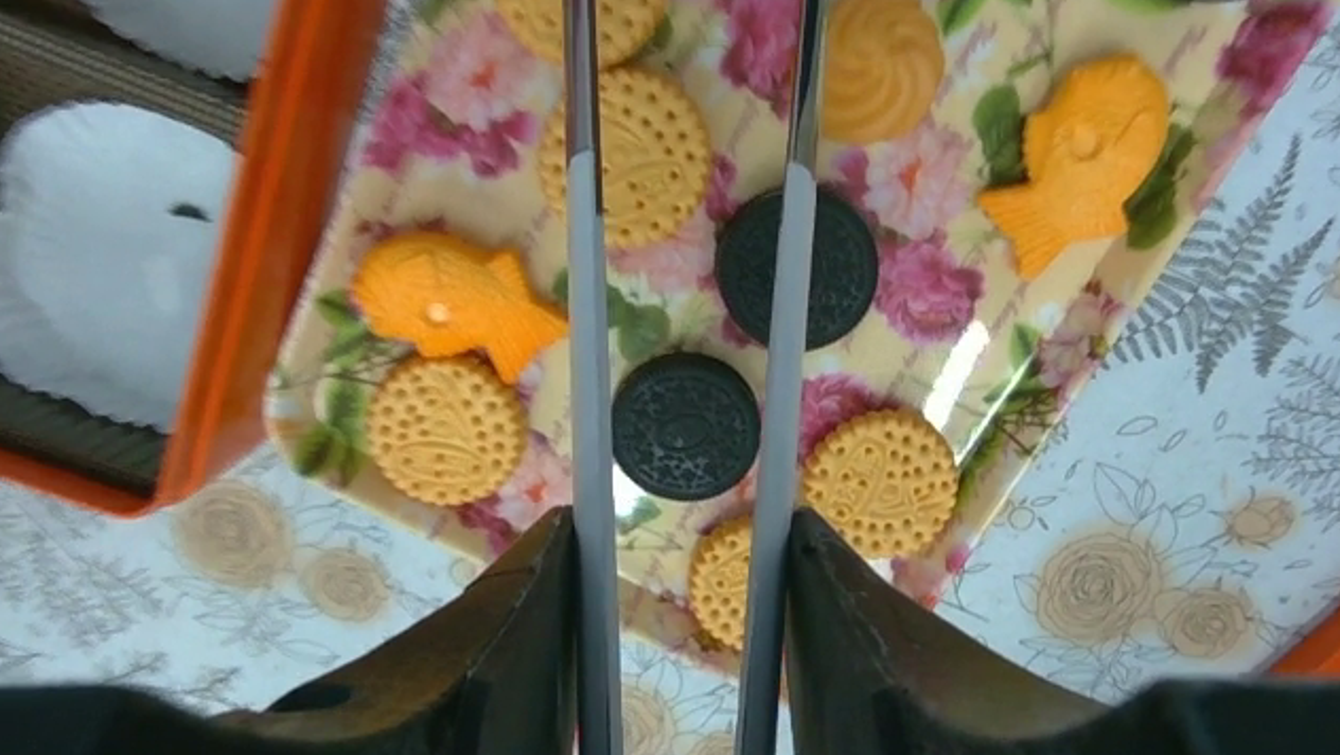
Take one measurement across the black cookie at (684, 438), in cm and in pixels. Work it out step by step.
Physical size: about 4.4 cm
Opposite edges: (684, 355), (684, 499)
Apparent size = 499 - 355 = 144 px
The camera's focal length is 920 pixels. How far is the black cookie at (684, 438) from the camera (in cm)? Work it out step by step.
Distance = focal length * physical size / apparent size = 920 * 4.4 / 144 = 28.1 cm
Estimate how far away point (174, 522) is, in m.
0.305
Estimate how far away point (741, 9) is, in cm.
25.1
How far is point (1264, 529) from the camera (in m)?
0.299
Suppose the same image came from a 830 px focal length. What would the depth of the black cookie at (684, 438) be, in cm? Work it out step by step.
Distance = focal length * physical size / apparent size = 830 * 4.4 / 144 = 25.4 cm
